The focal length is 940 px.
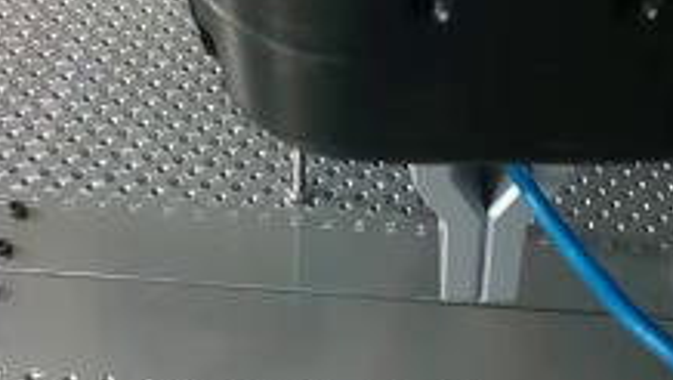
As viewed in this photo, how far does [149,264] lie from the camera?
0.57 metres

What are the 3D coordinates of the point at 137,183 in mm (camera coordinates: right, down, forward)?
(-126, -4, 611)

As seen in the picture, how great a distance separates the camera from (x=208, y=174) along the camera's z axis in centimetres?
61.9

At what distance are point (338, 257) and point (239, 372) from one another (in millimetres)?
98

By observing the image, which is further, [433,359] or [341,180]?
[341,180]

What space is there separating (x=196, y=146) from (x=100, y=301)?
0.13 meters

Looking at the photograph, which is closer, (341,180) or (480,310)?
(480,310)

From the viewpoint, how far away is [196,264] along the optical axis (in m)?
0.57

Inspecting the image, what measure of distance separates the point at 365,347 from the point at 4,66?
1.103 ft

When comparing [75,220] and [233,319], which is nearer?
[233,319]

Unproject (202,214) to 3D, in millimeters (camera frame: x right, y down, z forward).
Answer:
(-84, 16, 595)

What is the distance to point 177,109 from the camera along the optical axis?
658mm

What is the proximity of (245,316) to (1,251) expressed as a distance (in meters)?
0.15

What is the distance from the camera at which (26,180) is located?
1.995 feet

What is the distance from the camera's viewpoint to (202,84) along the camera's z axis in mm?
675

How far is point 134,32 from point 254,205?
191 millimetres

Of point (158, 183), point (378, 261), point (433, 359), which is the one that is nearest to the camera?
point (433, 359)

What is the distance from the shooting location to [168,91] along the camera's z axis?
67.0cm

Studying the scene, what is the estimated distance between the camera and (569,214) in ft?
1.99

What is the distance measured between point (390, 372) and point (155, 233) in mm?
171

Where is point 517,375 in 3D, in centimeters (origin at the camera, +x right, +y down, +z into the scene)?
(10.2, 10.5, 52.2)

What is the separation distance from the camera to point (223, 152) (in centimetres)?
63.2

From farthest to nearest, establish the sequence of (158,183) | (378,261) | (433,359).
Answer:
1. (158,183)
2. (378,261)
3. (433,359)
